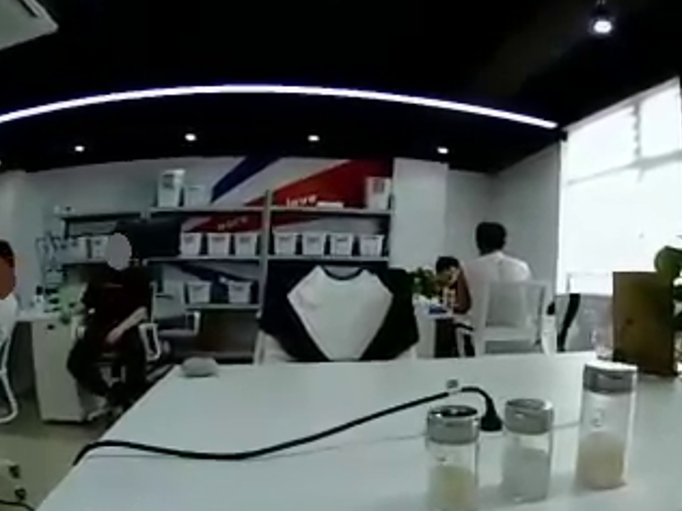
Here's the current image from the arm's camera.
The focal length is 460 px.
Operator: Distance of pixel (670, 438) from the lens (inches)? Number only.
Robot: 17.1
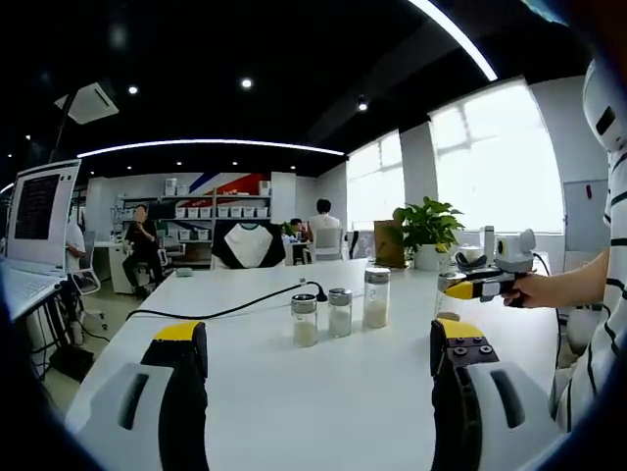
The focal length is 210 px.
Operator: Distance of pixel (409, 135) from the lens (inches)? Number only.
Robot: 110.3
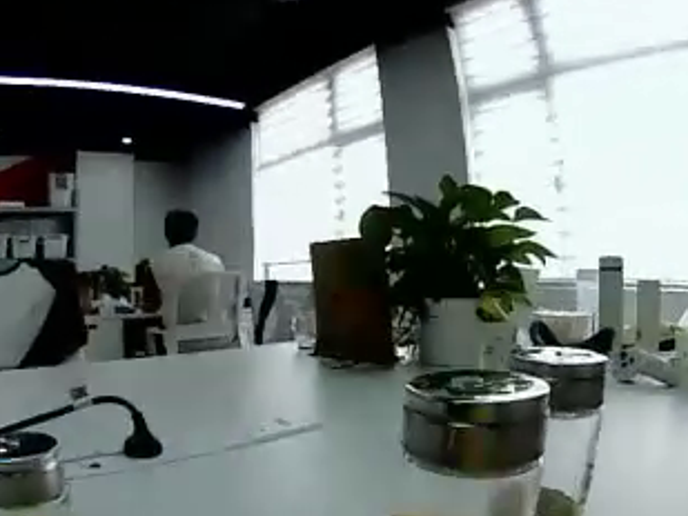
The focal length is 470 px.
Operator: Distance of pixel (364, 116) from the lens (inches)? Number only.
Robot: 135.9
